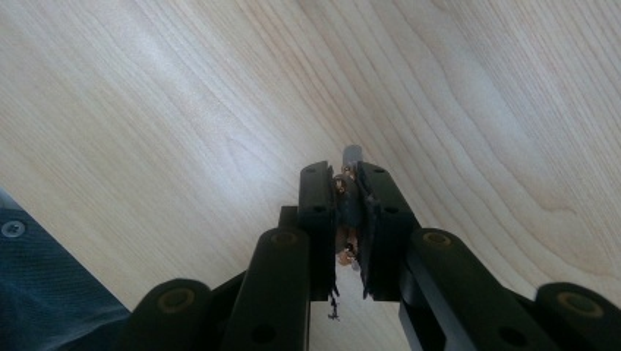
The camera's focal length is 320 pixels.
distance from point (213, 87) to point (135, 275) (millimetres)?
129 mm
how about point (213, 87), is it farther than 300 mm from the camera
(yes/no)
no
please estimate depth for point (513, 113)
Report lengths in millimetres.
170 mm
Which is closer: point (365, 65), point (135, 275)?
point (365, 65)
